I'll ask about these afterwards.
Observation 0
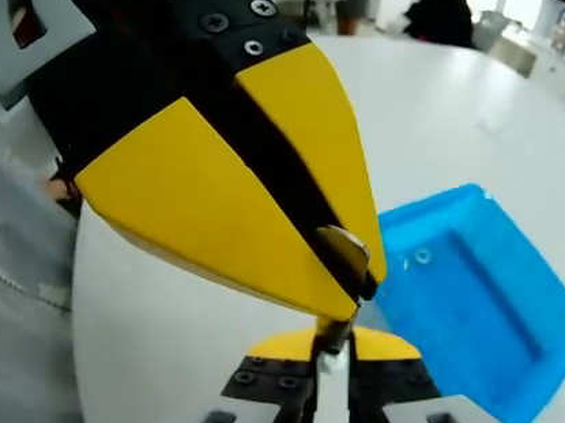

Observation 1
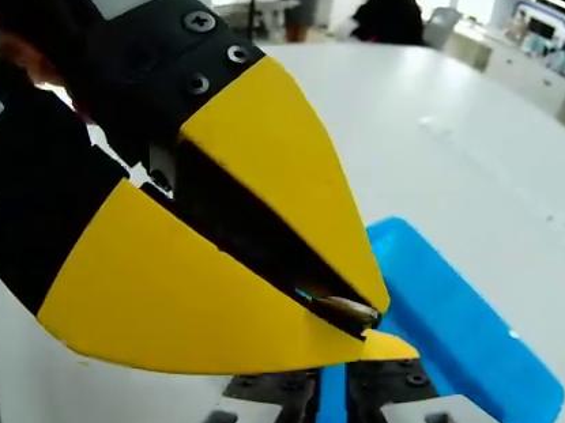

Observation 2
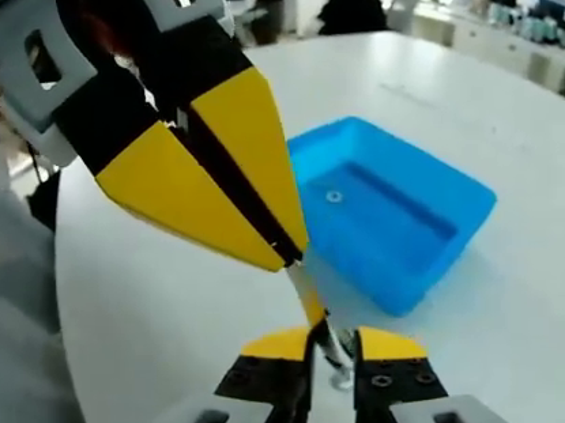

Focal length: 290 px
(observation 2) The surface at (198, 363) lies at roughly 0.170m from the camera.
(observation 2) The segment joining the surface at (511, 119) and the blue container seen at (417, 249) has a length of 0.406m.
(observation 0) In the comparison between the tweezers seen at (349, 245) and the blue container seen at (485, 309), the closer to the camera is the tweezers.
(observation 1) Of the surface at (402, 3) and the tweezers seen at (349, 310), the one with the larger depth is the surface at (402, 3).
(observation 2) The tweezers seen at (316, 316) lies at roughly 0.090m from the camera.
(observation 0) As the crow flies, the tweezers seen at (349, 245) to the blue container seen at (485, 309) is 0.214m.
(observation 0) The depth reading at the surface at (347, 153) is 0.052m.
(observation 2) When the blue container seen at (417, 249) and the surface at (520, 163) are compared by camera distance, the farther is the surface at (520, 163).
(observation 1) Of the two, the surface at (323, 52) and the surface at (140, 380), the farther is the surface at (323, 52).
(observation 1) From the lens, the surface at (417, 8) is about 1.235m away.
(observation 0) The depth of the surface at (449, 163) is 0.311m.
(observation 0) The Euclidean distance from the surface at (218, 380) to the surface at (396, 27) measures 1.914m.
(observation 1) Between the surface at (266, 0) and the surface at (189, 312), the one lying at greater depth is the surface at (266, 0).
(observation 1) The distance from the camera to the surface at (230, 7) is 1.506m.
